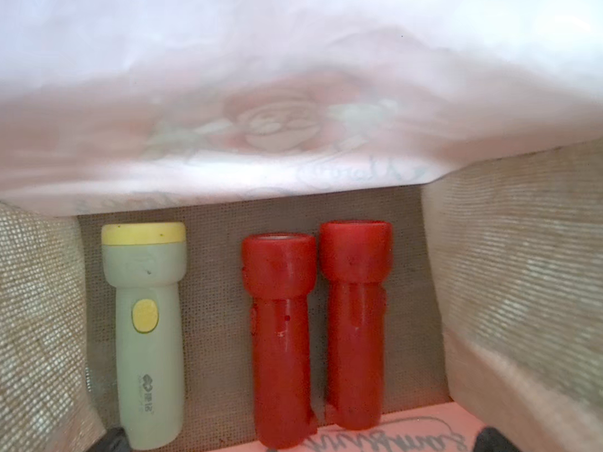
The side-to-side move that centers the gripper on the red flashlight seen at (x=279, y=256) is 1.2 centimeters to the left.
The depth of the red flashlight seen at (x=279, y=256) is 21.0 centimeters.
